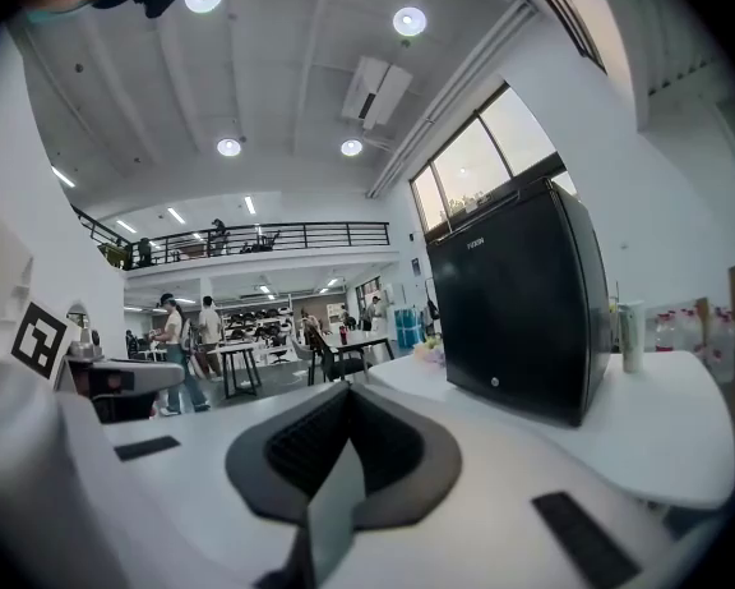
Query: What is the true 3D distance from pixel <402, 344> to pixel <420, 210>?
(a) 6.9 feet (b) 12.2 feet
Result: (b)
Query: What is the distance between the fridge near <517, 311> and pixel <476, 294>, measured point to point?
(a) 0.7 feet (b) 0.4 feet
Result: (b)
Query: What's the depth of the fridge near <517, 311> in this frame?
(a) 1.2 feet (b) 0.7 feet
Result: (a)
